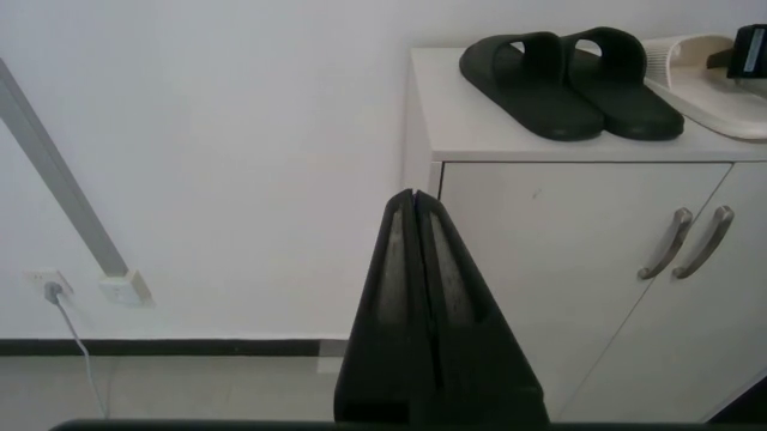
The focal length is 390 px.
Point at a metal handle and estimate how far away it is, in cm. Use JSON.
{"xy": [725, 214], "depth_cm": 34.1}
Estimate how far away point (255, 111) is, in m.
0.56
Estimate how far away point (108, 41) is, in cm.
49.7
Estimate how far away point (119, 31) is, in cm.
49.1
